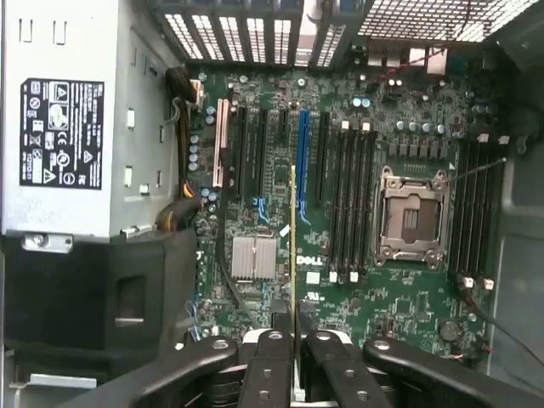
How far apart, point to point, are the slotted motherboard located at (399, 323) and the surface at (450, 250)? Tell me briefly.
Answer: Roughly 9.2 cm.
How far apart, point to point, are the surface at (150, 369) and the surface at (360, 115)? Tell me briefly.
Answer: Roughly 31.2 cm.
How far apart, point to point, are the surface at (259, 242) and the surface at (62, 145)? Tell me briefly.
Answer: Roughly 19.6 cm.
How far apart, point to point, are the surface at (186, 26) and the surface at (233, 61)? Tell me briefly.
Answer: Roughly 7.3 cm.
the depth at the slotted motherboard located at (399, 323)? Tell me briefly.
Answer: 35.0 cm, roughly.
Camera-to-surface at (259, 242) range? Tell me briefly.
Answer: About 34.1 cm.
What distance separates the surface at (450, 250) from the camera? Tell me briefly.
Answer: 34.5 cm from the camera.
